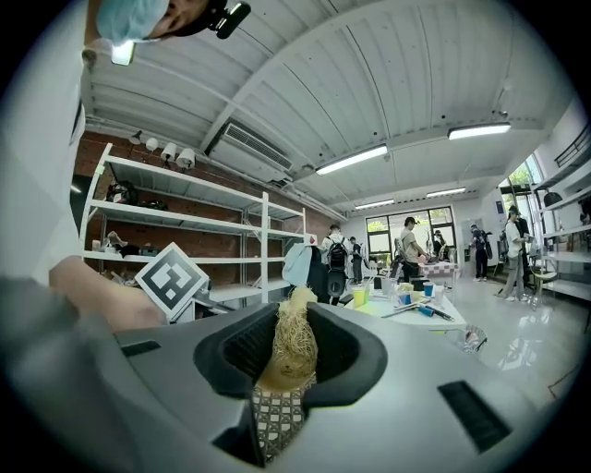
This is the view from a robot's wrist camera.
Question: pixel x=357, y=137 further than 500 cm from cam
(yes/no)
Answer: no

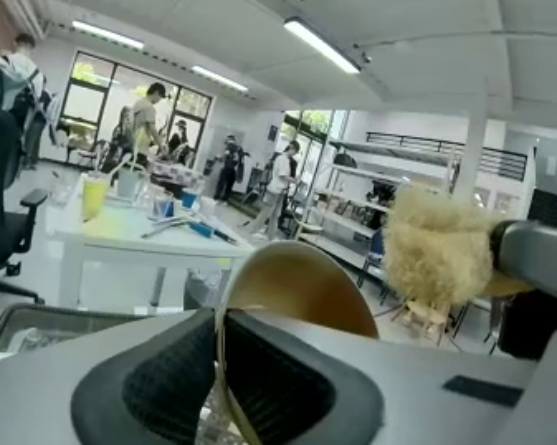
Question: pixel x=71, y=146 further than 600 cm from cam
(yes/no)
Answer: no

